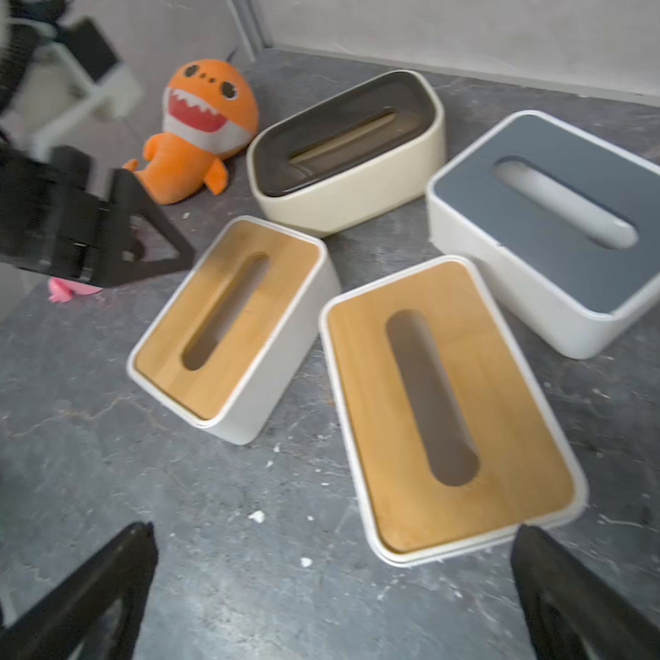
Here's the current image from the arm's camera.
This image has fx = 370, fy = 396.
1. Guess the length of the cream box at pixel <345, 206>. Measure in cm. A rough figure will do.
Looks like 19 cm.
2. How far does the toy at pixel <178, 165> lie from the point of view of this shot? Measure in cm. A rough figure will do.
It's roughly 48 cm from the lens.
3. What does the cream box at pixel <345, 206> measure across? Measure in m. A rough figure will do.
0.13 m
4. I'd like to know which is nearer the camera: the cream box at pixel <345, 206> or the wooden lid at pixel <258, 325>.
The wooden lid is the nearer one.
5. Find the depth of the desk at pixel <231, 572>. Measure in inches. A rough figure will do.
It's about 11 in away.
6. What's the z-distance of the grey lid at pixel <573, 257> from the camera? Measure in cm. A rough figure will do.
About 26 cm from the camera.
